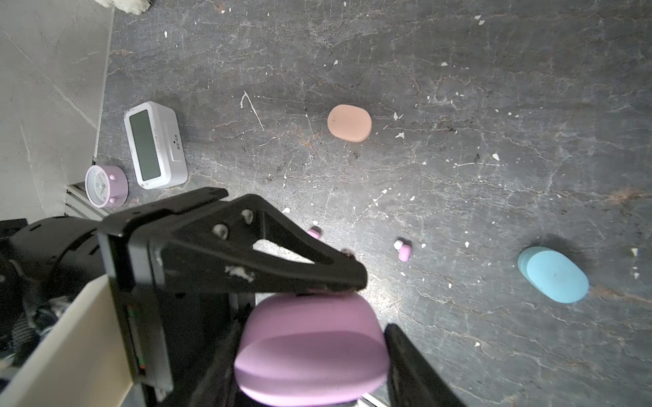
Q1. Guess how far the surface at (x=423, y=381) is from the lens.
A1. 65 millimeters

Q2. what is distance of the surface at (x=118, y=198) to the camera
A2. 485 millimeters

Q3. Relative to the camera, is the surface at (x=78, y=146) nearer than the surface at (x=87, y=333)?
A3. Nope

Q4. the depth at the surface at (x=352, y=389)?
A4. 82 millimeters

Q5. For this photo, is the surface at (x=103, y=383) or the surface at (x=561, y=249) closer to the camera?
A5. The surface at (x=103, y=383)

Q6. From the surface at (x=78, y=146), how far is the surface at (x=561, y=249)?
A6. 926 millimeters

